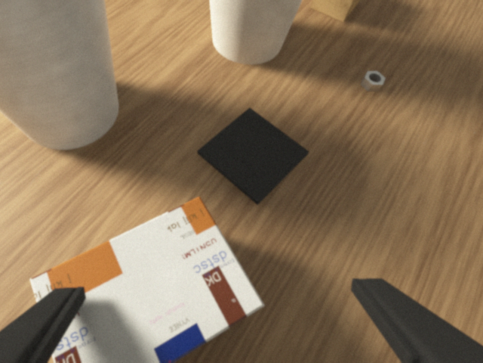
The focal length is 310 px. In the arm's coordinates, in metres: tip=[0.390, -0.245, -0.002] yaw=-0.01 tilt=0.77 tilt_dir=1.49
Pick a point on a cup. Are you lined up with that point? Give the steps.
Cup: at (27, 60)
Where the gripper would land if lowered vertically: (216, 291)
Offset right in the picture: about -0.073 m
Offset up in the picture: about 0.083 m
Picture right, in the arm's axes = (cos(yaw), sin(yaw)) = (cos(-0.01), sin(-0.01)) = (1.000, -0.010)
Picture up, in the arm's axes = (-sin(yaw), cos(yaw)) = (0.010, 1.000)
Move = offset right * picture right + offset up * picture up = -0.073 * (1.000, -0.010) + 0.083 * (0.010, 1.000) = (-0.072, 0.084) m
Goal = tip + move = (0.390, -0.245) + (-0.072, 0.084) = (0.318, -0.161) m
Length of the move = sqrt((-0.072)^2 + 0.084^2) = 0.111 m
Lined up (within 0.02 m)? 0.111 >= 0.02, so no
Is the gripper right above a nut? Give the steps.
Nut: at (373, 81)
Where the gripper would land if lowered vertically: (216, 291)
Offset right in the picture: about 0.122 m
Offset up in the picture: about 0.149 m
Picture right, in the arm's axes = (cos(yaw), sin(yaw)) = (cos(-0.01), sin(-0.01)) = (1.000, -0.010)
Picture up, in the arm's axes = (-sin(yaw), cos(yaw)) = (0.010, 1.000)
Move = offset right * picture right + offset up * picture up = 0.122 * (1.000, -0.010) + 0.149 * (0.010, 1.000) = (0.123, 0.148) m
Goal = tip + move = (0.390, -0.245) + (0.123, 0.148) = (0.513, -0.097) m
Length of the move = sqrt(0.123^2 + 0.148^2) = 0.192 m
Lined up (within 0.02 m)? 0.192 >= 0.02, so no
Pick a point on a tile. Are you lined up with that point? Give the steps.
Tile: at (253, 154)
Where the gripper would land if lowered vertically: (216, 291)
Offset right in the picture: about 0.028 m
Offset up in the picture: about 0.083 m
Picture right, in the arm's axes = (cos(yaw), sin(yaw)) = (cos(-0.01), sin(-0.01)) = (1.000, -0.010)
Picture up, in the arm's axes = (-sin(yaw), cos(yaw)) = (0.010, 1.000)
Move = offset right * picture right + offset up * picture up = 0.028 * (1.000, -0.010) + 0.083 * (0.010, 1.000) = (0.029, 0.083) m
Goal = tip + move = (0.390, -0.245) + (0.029, 0.083) = (0.419, -0.162) m
Length of the move = sqrt(0.029^2 + 0.083^2) = 0.088 m
Lined up (within 0.02 m)? 0.088 >= 0.02, so no
